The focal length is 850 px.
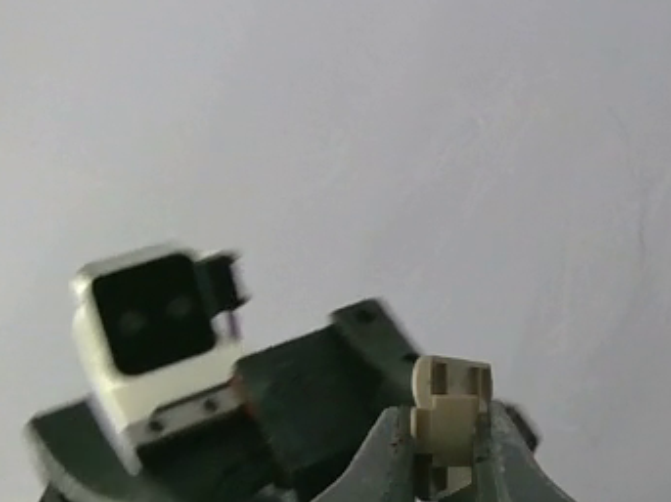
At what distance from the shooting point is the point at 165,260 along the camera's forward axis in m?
0.325

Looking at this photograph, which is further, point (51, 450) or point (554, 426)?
point (554, 426)

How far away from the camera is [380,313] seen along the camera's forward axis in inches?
12.48

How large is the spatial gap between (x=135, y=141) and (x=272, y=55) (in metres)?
0.152

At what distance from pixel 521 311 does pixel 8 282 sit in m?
0.480

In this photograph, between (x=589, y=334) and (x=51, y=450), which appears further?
(x=589, y=334)

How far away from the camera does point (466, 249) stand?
80.6 centimetres

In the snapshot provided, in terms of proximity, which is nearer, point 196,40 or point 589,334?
point 589,334

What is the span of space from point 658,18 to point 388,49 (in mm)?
267

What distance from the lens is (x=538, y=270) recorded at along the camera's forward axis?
0.798 meters

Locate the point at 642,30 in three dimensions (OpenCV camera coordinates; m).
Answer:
(0.302, -0.217, 0.815)

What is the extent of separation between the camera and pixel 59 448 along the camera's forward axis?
0.267 m

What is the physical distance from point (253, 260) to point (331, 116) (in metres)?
0.156

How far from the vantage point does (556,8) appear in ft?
2.699

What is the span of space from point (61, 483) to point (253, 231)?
570mm

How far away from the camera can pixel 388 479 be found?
0.105m

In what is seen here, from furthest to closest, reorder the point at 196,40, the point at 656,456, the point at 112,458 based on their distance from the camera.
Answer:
the point at 196,40 > the point at 656,456 > the point at 112,458

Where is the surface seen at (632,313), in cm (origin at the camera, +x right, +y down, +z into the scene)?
(28.9, 6.0, 78.7)

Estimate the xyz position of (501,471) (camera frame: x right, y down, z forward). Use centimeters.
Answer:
(2.1, 2.8, 10.5)

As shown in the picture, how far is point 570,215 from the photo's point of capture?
802mm

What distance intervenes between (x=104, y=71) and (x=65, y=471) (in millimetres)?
648

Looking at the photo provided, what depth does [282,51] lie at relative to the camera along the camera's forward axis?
0.837 meters

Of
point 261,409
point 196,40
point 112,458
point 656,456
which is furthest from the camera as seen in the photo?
point 196,40
